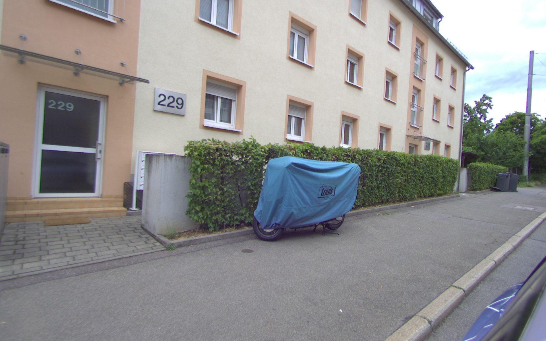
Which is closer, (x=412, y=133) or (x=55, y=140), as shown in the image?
(x=55, y=140)

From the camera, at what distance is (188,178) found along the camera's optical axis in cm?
453

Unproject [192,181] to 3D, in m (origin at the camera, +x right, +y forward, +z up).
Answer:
(-1.19, 4.38, -0.21)

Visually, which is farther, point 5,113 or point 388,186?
point 388,186

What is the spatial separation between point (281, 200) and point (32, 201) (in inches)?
175

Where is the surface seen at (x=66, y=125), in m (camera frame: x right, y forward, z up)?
(-4.04, 5.62, 0.80)

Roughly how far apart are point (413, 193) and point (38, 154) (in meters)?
10.2

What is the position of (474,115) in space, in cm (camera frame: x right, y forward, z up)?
(2081, 2865, 509)

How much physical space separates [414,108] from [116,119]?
15.3 metres

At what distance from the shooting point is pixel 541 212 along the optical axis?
905 centimetres

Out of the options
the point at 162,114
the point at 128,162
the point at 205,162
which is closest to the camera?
the point at 205,162

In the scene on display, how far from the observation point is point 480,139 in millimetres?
24228

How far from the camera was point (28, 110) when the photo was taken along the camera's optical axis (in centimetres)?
511

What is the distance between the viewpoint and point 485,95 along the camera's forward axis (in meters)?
28.2

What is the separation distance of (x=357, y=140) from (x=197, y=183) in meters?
9.14

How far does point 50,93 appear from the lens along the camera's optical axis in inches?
214

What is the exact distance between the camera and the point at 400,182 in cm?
892

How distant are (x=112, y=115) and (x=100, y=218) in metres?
2.09

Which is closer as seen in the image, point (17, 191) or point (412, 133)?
point (17, 191)

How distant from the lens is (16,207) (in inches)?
192

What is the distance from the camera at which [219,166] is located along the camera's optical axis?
15.0 ft

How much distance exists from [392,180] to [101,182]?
25.1 ft

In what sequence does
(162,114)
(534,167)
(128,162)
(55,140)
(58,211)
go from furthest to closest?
1. (534,167)
2. (162,114)
3. (128,162)
4. (55,140)
5. (58,211)
